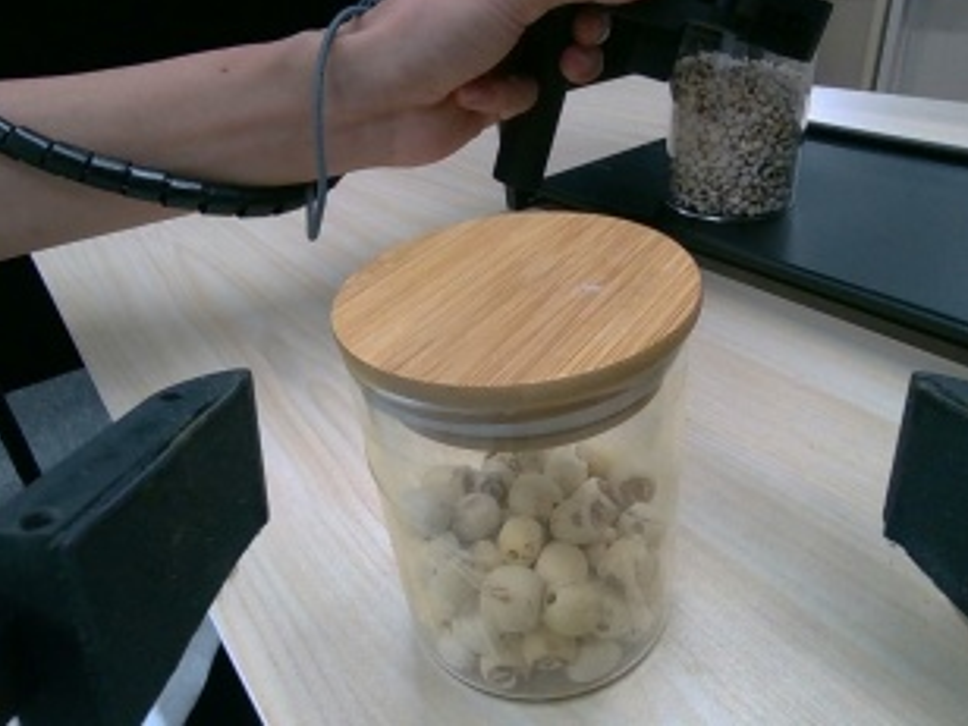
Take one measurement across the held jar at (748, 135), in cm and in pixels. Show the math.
Real span ≈ 6.3 cm
Edges: (671, 132), (800, 138)
Span in pixels = sqrt((800 - 671)^2 + (138 - 132)^2) = 129 px
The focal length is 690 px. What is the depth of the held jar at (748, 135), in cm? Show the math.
Distance = focal length * real span / span in pixels = 690 * 6.3 / 129 = 33.7 cm
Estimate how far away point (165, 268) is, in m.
0.380
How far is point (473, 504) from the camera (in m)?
0.121
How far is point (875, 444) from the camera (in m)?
0.211
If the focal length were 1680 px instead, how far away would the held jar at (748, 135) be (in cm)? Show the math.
Distance = focal length * real span / span in pixels = 1680 * 6.3 / 129 = 82.0 cm
